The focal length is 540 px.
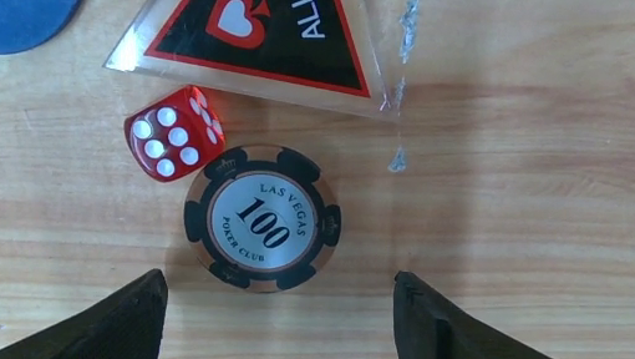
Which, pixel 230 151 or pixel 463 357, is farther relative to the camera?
pixel 230 151

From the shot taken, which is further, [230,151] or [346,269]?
[346,269]

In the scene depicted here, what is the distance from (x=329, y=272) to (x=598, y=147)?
0.08m

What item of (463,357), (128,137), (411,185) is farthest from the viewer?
(411,185)

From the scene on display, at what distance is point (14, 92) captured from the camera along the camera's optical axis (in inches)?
5.29

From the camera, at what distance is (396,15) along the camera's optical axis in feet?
0.42

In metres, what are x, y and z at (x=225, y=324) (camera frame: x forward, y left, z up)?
(0.157, 0.027, -0.043)

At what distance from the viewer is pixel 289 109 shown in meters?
0.14

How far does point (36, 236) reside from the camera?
0.15 metres

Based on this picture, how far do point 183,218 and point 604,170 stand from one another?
109 millimetres

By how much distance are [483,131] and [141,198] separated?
92mm

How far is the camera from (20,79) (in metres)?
0.13

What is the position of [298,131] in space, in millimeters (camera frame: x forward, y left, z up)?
(137, 5, 12)

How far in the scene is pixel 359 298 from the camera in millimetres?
154

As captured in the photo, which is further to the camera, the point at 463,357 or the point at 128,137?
the point at 128,137

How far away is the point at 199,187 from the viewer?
0.13 meters

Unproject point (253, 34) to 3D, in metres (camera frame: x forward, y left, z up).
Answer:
(0.126, 0.015, 0.034)

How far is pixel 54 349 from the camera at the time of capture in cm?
8.7

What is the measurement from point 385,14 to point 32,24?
8.2cm

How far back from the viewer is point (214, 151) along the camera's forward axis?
4.97 inches

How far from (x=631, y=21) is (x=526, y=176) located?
43mm

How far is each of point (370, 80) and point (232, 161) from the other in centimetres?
3.8

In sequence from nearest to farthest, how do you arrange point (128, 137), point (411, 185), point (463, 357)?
point (463, 357), point (128, 137), point (411, 185)
